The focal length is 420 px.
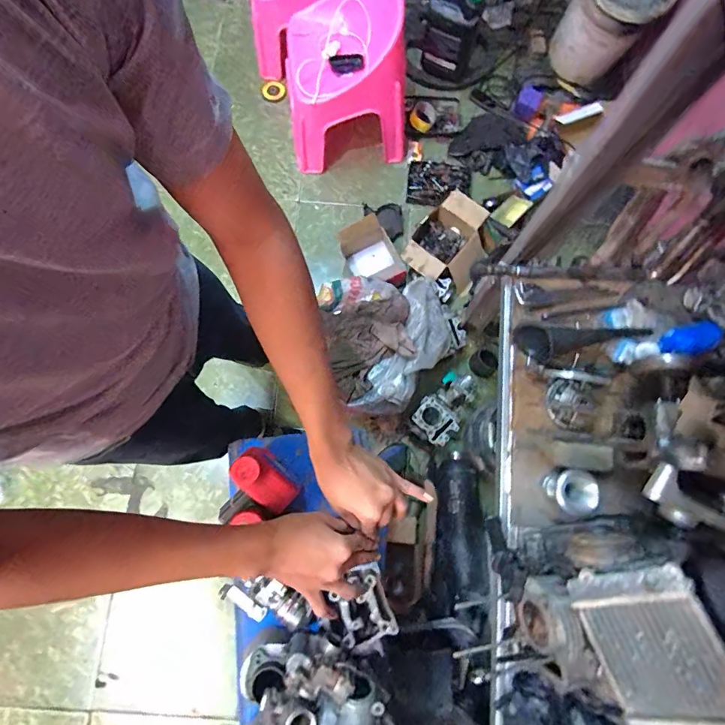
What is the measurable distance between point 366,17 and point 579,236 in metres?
0.97

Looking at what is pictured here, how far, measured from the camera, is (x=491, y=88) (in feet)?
5.12

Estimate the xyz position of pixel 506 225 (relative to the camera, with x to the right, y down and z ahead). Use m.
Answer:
(0.466, -0.445, 1.359)

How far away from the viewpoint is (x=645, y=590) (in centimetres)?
50.4

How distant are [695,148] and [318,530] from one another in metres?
0.77

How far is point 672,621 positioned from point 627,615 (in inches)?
1.87

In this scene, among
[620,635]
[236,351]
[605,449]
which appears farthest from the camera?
[236,351]

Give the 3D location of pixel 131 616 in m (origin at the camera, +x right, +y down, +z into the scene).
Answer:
(-0.645, 0.710, 1.171)

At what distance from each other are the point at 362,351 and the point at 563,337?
0.52 metres

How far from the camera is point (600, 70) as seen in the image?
1.44m

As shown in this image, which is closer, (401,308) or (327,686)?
(327,686)

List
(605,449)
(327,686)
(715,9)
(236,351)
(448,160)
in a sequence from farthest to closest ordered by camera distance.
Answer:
(448,160)
(236,351)
(605,449)
(327,686)
(715,9)

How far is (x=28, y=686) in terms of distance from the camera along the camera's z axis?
111.3cm

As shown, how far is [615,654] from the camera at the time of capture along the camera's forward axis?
530 millimetres

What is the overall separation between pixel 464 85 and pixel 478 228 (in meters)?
0.63

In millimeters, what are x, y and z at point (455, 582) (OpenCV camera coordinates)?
(243, 571, 1088)

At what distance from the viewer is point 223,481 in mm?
1302

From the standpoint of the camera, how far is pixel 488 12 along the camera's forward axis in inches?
61.69

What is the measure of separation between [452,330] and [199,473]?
89.1 centimetres

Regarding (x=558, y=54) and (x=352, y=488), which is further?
(x=558, y=54)

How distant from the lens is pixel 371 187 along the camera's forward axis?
150.0cm

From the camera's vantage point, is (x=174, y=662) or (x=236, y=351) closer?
(x=236, y=351)

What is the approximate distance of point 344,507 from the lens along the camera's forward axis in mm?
487
